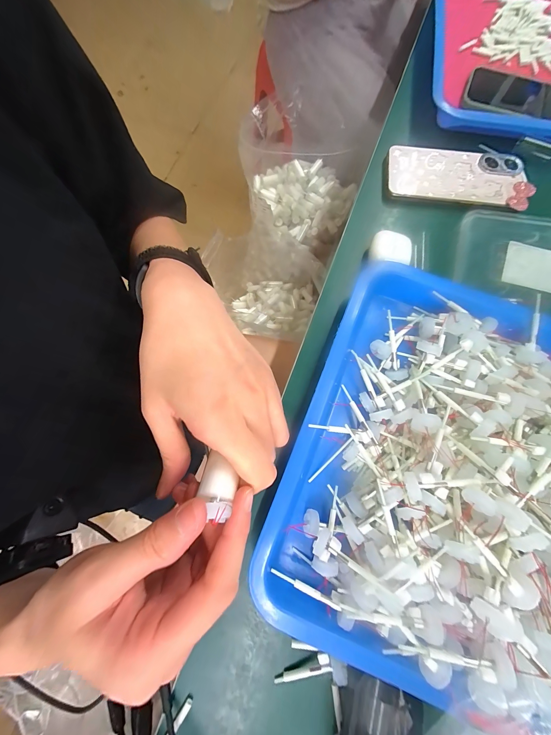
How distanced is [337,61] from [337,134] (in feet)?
0.416

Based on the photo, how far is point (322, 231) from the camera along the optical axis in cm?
67.0

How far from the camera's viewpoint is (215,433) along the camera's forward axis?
13.0 centimetres

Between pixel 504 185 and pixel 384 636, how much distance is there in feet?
1.574

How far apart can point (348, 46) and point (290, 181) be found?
282mm

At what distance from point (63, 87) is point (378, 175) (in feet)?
1.049

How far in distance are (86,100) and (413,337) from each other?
1.024ft

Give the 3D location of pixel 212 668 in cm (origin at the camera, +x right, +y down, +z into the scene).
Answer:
(-5.2, 24.6, 21.3)

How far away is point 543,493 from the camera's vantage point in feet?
0.613

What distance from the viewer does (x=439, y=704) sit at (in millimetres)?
181

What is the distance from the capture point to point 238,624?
0.714 feet

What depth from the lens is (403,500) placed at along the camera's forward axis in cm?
21.0

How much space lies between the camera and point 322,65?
595mm

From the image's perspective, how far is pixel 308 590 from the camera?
0.205 meters

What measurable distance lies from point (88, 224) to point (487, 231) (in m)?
0.392

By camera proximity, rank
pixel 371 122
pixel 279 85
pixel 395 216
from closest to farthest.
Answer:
1. pixel 395 216
2. pixel 371 122
3. pixel 279 85

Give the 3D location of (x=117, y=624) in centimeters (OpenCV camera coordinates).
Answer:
(-6.8, 11.1, 11.2)

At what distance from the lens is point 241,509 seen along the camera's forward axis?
0.131 m

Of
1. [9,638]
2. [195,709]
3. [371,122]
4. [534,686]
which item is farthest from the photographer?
[371,122]

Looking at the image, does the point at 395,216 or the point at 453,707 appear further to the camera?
the point at 395,216

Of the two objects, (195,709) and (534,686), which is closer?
(534,686)

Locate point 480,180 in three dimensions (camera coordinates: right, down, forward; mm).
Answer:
(249, -228, 315)

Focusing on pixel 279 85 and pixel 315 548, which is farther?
pixel 279 85
